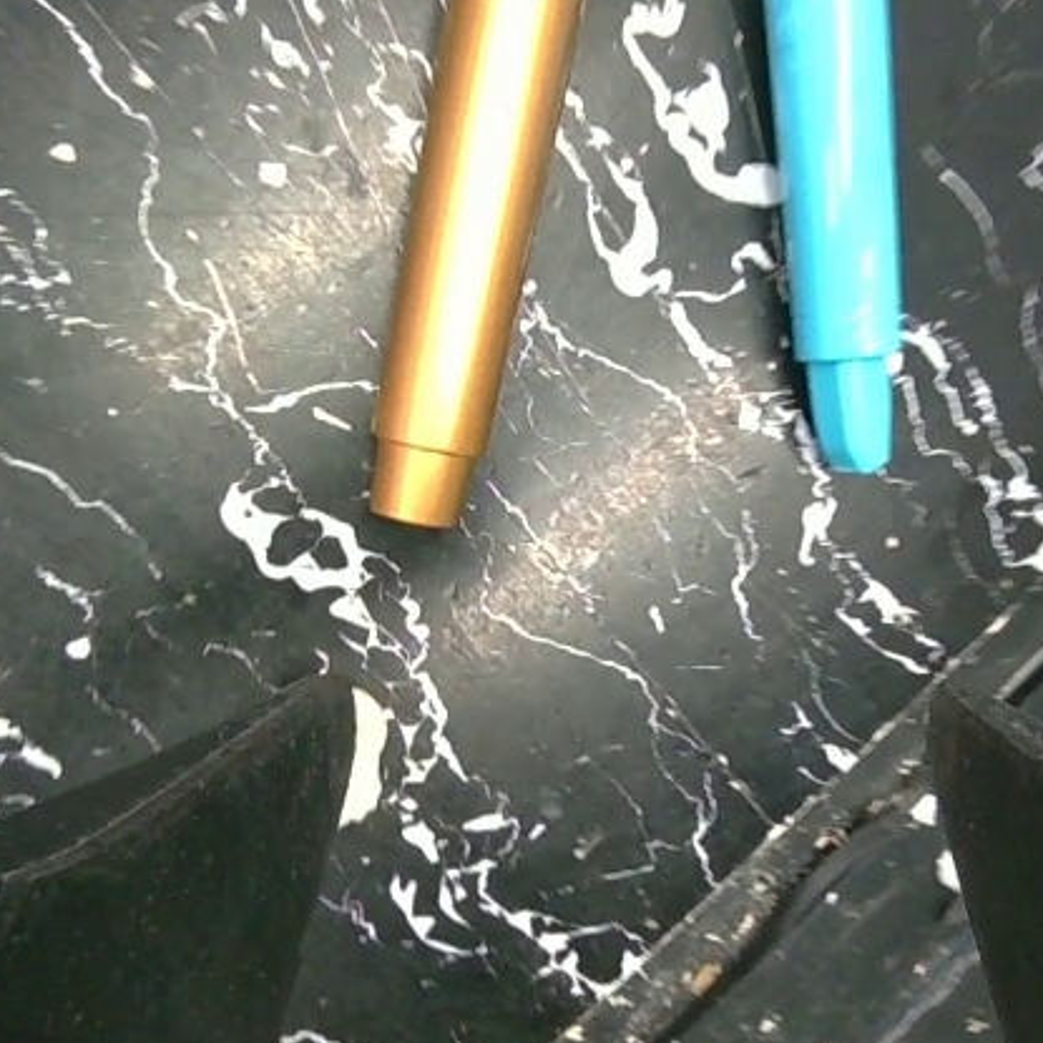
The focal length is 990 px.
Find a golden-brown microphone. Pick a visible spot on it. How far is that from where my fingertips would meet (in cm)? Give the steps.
Where the fingertips would meet: pixel (640, 706), depth ≈ 14.9 cm
Golden-brown microphone: pixel (506, 43), depth ≈ 23.8 cm
Ahead = object depth - fingertip depth = 23.8 - 14.9 = 8.9 cm
Right of the fingertips ≈ -3.4 cm
Down from the fingertips ≈ -15.0 cm
Distance = √(ahead² + right² + down²) = √(8.9² + (-3.4)² + (-15.0)²) = 17.8 cm
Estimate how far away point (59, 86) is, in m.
0.238
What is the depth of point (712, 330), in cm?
30.2
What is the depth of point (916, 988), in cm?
37.7
